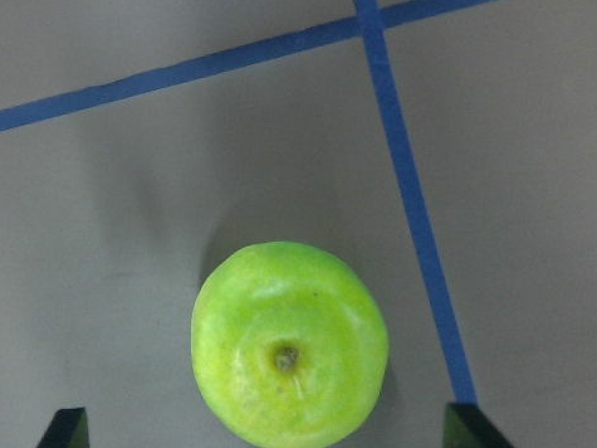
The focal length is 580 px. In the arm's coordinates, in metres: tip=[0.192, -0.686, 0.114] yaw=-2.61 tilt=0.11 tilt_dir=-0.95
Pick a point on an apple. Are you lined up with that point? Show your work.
Apple: at (290, 342)
Where the gripper would land: (253, 362)
Offset right in the image ≈ 0.013 m
Offset up in the image ≈ 0.007 m
Image right, in the arm's axes = (cos(yaw), sin(yaw)) = (cos(-2.61), sin(-2.61)) = (-0.862, -0.507)
Image up, in the arm's axes = (-sin(yaw), cos(yaw)) = (0.507, -0.862)
Move = offset right * image right + offset up * image up = 0.013 * (-0.862, -0.507) + 0.007 * (0.507, -0.862) = (-0.008, -0.013) m
Goal = tip + move = (0.192, -0.686) + (-0.008, -0.013) = (0.184, -0.699) m
Distance to move = sqrt((-0.008)^2 + (-0.013)^2) = 0.015 m
Lined up (within 0.02 m)? 0.015 < 0.02, so yes
